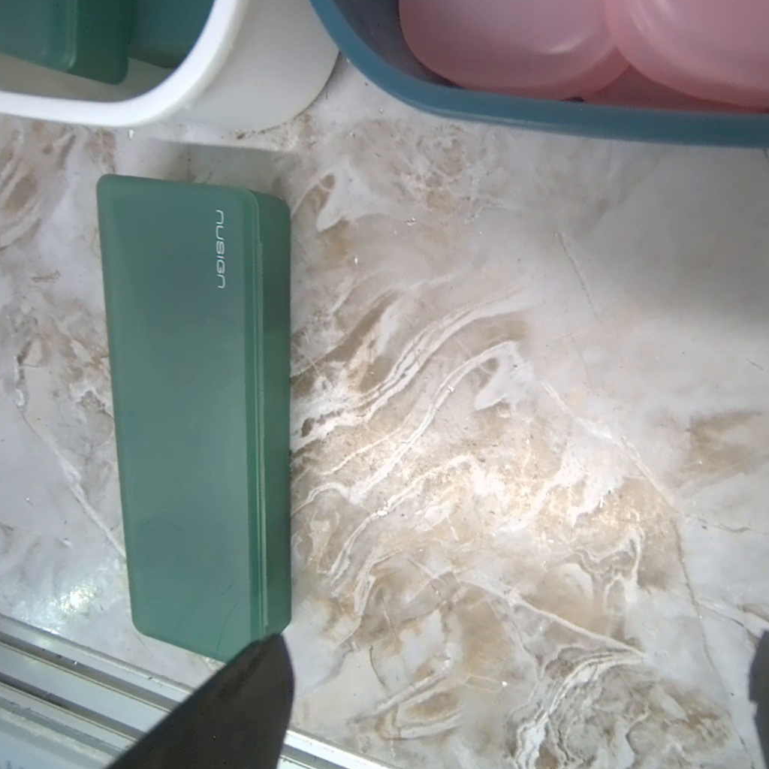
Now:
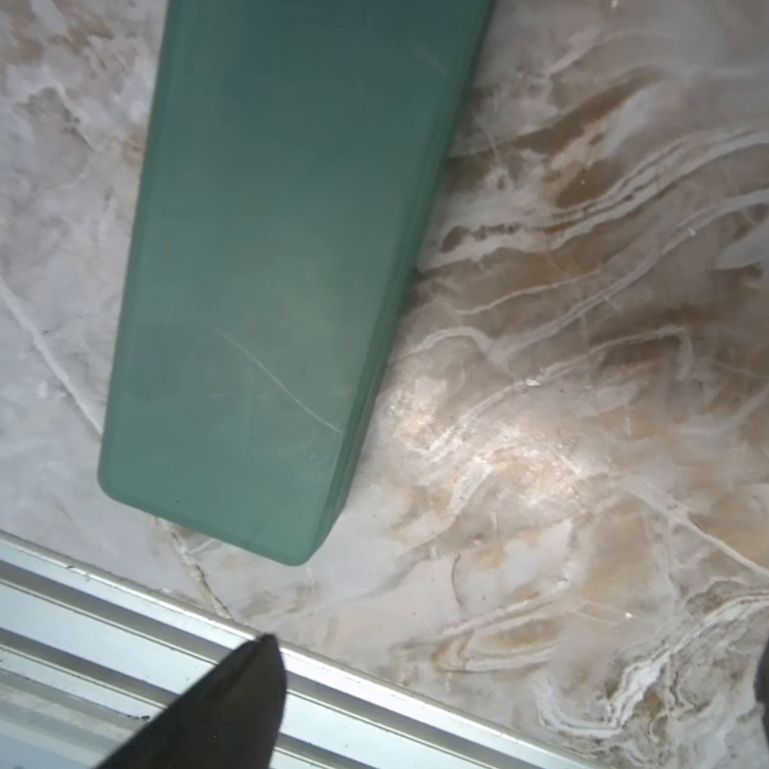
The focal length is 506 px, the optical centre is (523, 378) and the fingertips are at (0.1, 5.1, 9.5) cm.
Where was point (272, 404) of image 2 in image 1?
[212, 557]
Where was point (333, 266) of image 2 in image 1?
[221, 465]
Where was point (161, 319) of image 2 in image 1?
[146, 516]
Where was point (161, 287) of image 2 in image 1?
[140, 501]
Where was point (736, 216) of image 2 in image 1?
[477, 371]
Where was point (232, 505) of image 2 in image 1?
[203, 629]
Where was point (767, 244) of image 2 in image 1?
[505, 385]
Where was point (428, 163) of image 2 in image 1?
[253, 388]
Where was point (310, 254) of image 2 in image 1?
[209, 460]
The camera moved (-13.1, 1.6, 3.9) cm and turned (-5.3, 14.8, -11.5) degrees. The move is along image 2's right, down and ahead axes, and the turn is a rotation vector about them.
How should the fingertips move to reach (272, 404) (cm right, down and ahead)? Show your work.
Match in image 1: (212, 557)
Lens distortion: small
With the camera's turn undone = (212, 557) rotated by (5.3, -14.8, 11.5) degrees = (-29, 449)
Shift in x = -29 − 272 = -301 px
Pixels from centre = -29 − 523 = -552 px
Depth = (focal length × move right − pixels from centre × move ahead) / shift = (506 × (-13.1) − (-552) × 3.9) / (-301) = (-6628.6 − (-2152.8)) / (-301) = -4475.8 / (-301) = 14.9 cm
Right of the camera = (x − centre x) × depth / focal length = (272 − 523) × 14.9 / 506 = -7.4 cm
Down from the camera = (y − centre y) × depth / focal length = (404 − 378) × 14.9 / 506 = 0.8 cm
From the fingertips = (right, down, depth) − fingertips = (-7.4, 0.8, 14.9) − (0.1, 5.1, 9.5) = (-7.5, -4.3, 5.4) cm
Between the fingers? no
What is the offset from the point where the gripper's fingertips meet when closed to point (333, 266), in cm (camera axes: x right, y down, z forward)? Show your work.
Match in image 1: (221, 465)
Lens distortion: small
With the camera's turn undone = (221, 465) rotated by (5.3, -14.8, 11.5) degrees = (0, 341)
Shift in x = 0 − 333 = -333 px
Pixels from centre = 0 − 523 = -523 px
Depth = (focal length × move right − pixels from centre × move ahead) / shift = (506 × (-13.1) − (-523) × 3.9) / (-333) = (-6628.6 − (-2039.7)) / (-333) = -4588.9 / (-333) = 13.8 cm
Right of the camera ≈ -5.2 cm
Down from the camera ≈ -2.8 cm
From the fingertips = (right, down, depth) − fingertips = (-5.2, -2.8, 13.8) − (0.1, 5.1, 9.5) = (-5.3, -7.9, 4.3) cm
Between the fingers? no
